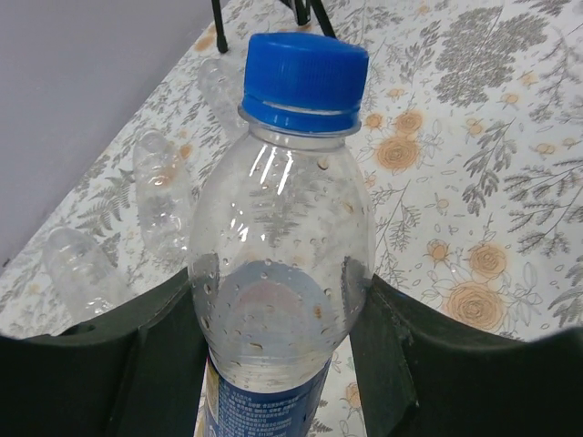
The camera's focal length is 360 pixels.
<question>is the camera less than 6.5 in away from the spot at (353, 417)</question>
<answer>no</answer>
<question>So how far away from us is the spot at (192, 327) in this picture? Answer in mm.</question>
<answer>108 mm</answer>
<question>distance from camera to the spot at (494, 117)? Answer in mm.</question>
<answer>350 mm</answer>
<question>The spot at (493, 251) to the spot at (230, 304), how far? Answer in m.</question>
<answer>0.27 m</answer>
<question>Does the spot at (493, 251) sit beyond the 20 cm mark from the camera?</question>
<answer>yes</answer>
